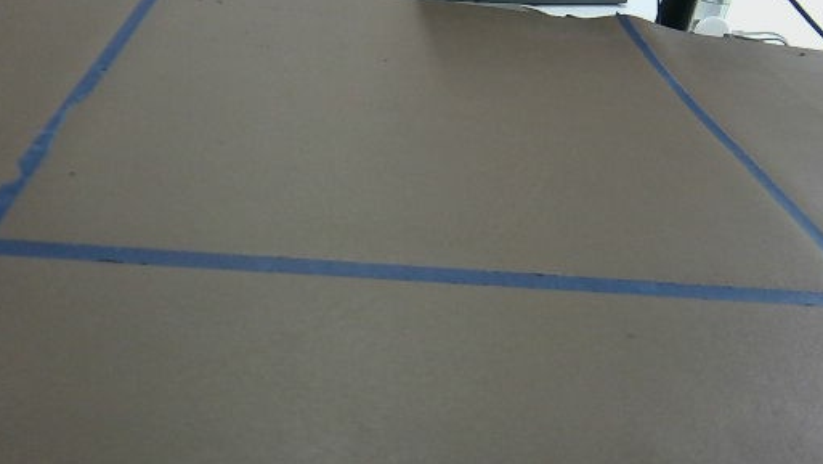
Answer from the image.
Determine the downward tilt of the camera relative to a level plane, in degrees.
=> 34 degrees.
